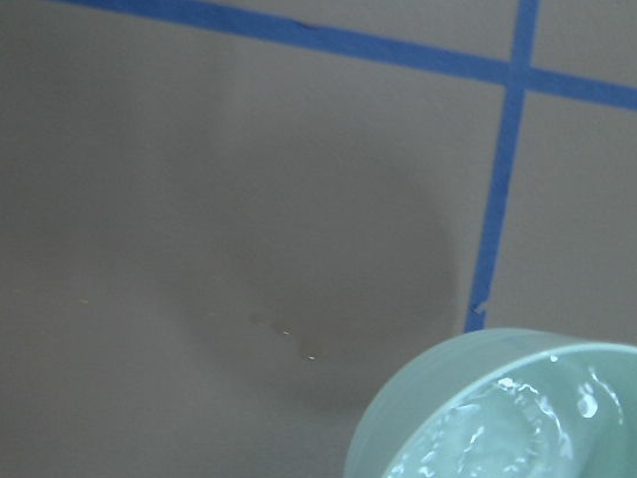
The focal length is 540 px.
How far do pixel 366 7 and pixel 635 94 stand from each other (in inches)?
5.25

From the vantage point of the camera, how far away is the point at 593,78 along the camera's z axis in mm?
246

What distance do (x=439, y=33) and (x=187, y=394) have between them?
0.19 m

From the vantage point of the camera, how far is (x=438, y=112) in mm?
234

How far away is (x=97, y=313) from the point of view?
0.22 m

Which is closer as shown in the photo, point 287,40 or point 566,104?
point 287,40

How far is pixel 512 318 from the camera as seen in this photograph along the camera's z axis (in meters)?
0.26

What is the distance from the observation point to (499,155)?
0.797 ft

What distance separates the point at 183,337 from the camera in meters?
0.23

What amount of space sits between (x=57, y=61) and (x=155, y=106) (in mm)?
38

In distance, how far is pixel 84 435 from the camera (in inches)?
8.86

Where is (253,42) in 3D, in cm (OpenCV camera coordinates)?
(-2.5, -7.7, 21.4)

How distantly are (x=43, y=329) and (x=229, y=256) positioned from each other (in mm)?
80

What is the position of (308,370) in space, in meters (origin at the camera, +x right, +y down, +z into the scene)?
(-0.004, 0.059, 0.241)

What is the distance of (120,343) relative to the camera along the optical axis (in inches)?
8.75

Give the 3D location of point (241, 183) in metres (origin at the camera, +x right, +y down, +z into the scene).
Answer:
(-0.032, -0.023, 0.222)

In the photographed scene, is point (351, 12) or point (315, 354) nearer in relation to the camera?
point (351, 12)

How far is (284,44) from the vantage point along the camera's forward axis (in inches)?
8.53

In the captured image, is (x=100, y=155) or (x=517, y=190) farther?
(x=517, y=190)

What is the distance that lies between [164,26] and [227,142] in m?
0.05

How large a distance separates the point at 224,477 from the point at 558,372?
15.0 centimetres
